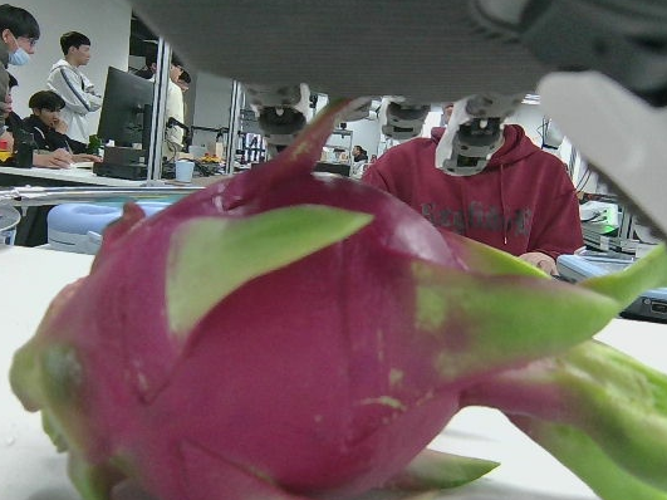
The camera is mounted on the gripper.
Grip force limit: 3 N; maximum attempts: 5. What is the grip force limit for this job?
3 N

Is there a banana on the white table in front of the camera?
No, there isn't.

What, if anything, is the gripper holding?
Nothing that can be seen.

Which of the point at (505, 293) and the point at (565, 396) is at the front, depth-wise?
the point at (505, 293)

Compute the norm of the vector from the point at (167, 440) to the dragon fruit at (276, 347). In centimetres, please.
3.3 centimeters

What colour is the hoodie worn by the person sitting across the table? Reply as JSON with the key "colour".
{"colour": "dark red"}

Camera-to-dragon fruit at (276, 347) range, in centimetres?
13.2 centimeters

